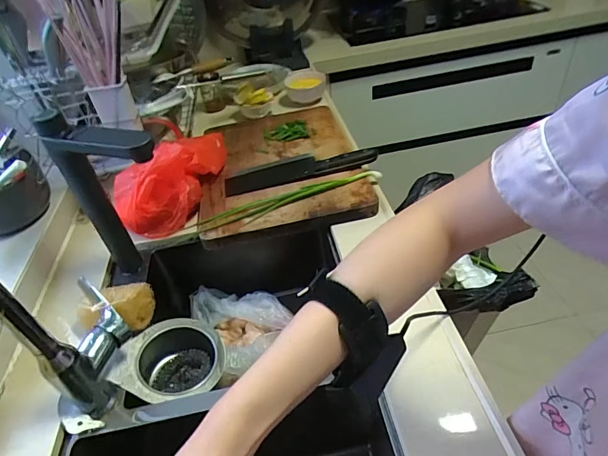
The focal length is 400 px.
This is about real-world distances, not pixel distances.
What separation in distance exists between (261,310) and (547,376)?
1.128 m

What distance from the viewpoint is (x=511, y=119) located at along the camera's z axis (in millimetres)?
1716

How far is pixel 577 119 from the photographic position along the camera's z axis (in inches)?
9.25

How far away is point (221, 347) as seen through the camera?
582mm

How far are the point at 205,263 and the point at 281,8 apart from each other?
902 mm

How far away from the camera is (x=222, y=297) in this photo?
2.575 ft

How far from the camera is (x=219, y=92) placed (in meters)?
1.030

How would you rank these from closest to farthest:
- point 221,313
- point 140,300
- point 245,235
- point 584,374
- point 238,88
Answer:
point 584,374 → point 140,300 → point 245,235 → point 221,313 → point 238,88

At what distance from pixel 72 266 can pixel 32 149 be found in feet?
0.721

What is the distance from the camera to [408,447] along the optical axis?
16.33 inches

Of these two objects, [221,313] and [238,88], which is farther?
[238,88]

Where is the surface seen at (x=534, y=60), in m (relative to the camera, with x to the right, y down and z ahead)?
(0.885, -0.645, 1.537)

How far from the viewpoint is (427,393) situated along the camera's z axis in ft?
1.493

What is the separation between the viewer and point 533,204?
0.252 metres

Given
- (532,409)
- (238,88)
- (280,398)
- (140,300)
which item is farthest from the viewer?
(238,88)

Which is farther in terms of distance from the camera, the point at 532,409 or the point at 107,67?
the point at 107,67

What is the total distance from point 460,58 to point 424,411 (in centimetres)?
141.9

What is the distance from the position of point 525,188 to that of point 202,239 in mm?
516

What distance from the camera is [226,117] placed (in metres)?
1.055

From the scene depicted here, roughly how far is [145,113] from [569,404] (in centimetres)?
80.6

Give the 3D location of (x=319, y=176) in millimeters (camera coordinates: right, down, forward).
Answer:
(30, -98, 758)

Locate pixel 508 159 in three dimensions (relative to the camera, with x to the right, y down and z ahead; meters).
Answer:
(0.136, -0.046, 0.266)

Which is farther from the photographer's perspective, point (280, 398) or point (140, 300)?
point (140, 300)
